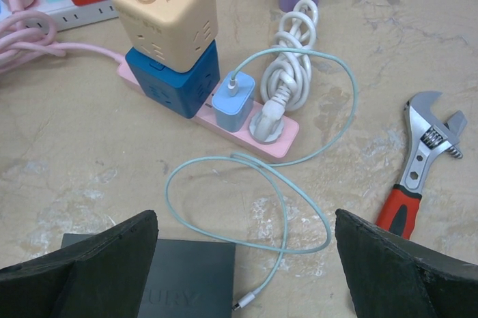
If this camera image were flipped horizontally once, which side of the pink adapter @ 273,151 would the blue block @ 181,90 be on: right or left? Right.
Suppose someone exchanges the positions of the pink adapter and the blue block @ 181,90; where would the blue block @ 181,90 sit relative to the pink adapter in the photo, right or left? Right.
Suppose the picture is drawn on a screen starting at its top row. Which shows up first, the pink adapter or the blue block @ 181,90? The blue block.
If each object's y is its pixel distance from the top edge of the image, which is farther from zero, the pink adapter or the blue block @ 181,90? The pink adapter.
